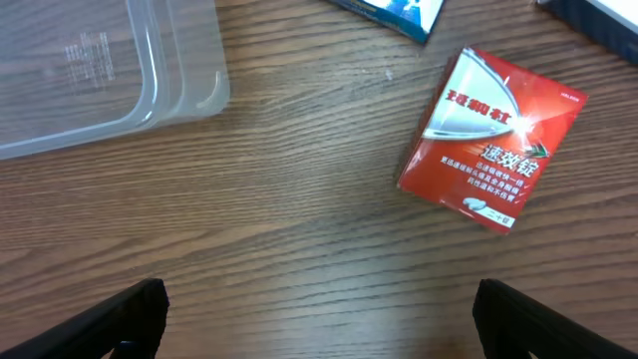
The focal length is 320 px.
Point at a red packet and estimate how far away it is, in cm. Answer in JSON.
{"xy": [501, 114], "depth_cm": 17.7}
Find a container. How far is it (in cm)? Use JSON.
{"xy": [114, 65], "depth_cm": 24.7}
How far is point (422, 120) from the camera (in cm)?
21.1
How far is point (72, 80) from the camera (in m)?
0.26
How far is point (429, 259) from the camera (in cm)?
22.9
